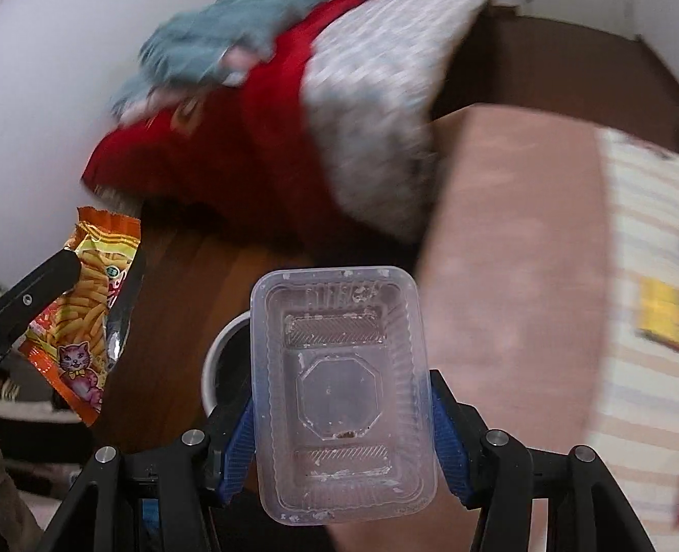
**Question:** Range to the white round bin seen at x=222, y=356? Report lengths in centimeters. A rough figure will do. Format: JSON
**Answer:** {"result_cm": 56}

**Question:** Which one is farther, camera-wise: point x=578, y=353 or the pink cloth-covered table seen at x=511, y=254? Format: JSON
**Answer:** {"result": "pink cloth-covered table seen at x=511, y=254"}

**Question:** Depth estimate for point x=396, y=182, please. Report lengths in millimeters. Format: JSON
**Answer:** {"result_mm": 524}

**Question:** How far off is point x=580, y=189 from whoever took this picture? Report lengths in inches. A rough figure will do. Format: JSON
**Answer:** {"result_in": 11}

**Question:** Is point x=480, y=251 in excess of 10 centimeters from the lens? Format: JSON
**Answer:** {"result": true}

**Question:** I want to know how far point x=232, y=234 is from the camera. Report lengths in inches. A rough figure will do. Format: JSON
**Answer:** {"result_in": 44}

